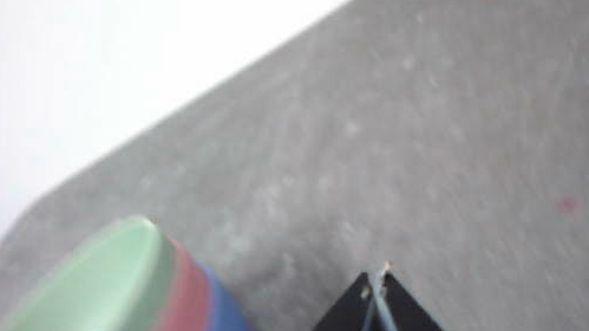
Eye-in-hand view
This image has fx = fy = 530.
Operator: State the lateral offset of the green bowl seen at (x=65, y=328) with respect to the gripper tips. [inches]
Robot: 8in left
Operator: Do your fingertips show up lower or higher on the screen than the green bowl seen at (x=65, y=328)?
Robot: higher
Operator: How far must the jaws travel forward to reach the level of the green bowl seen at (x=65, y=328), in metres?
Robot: 0.17m
